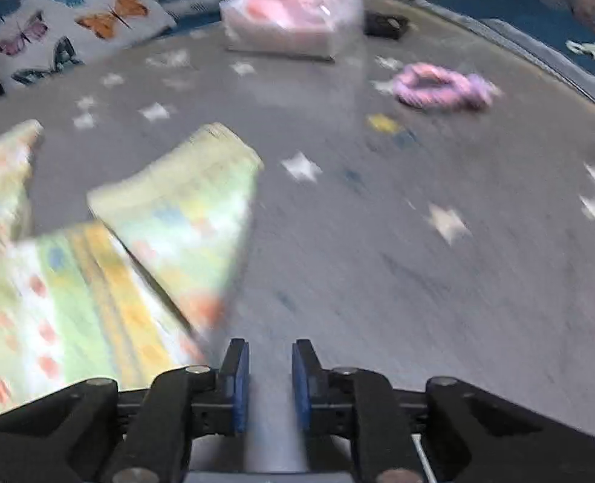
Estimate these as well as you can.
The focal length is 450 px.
What's the as-the-crow-flies distance from point 424,245 to the spot at 37,282, in meters?
Answer: 0.203 metres.
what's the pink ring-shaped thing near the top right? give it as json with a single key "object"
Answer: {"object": "pink braided loop, maybe a hair tie or bracelet"}
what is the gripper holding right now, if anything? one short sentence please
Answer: the gripper isn't holding anything.
Say the depth of point 424,245. Give it in meters.
Answer: 0.219 metres.
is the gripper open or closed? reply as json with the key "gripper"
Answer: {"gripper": "open"}
how much behind point 116,254 is point 260,151
Give it in meters.
Answer: 0.075 metres.
i need the depth for the spot at 37,282
Give it in meters.
Answer: 0.211 metres.
